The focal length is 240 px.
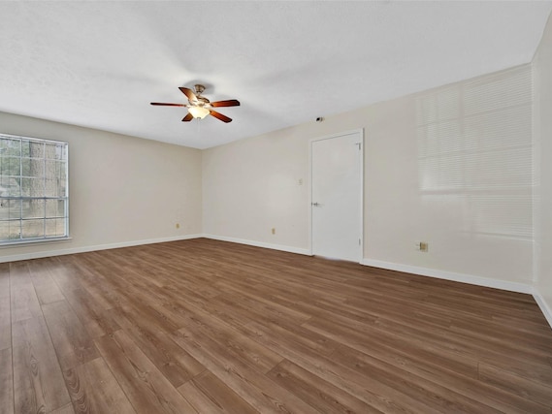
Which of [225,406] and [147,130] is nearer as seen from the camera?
[225,406]

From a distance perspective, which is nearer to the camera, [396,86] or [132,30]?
[132,30]

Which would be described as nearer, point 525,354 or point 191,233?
point 525,354

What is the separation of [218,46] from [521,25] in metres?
2.61

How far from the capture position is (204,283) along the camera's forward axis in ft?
9.22

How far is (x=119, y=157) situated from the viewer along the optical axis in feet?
16.0

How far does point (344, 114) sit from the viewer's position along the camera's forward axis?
3989mm

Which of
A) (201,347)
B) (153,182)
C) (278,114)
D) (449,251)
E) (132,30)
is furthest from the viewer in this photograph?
(153,182)

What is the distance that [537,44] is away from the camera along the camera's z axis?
238 cm

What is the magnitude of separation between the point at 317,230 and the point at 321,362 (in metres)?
2.96

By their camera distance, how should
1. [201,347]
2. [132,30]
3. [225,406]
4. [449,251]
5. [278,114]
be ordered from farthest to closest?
[278,114], [449,251], [132,30], [201,347], [225,406]

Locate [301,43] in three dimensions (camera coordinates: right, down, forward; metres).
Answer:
(0.22, -1.52, 2.21)

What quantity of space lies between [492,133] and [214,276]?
12.3 ft

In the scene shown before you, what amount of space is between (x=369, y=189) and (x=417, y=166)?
2.28 ft

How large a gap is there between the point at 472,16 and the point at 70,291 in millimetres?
4583

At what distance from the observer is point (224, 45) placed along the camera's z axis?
2.18m

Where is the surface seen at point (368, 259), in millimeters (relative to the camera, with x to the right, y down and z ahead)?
(1402, 808, 3730)

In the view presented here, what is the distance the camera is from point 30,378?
1240 millimetres

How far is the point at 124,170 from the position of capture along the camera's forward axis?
16.3 feet

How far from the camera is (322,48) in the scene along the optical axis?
230 cm

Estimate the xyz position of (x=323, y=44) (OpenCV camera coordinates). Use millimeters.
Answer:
(432, -1520, 2229)

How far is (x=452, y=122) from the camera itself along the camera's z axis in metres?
3.08

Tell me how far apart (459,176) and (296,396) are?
3.11m
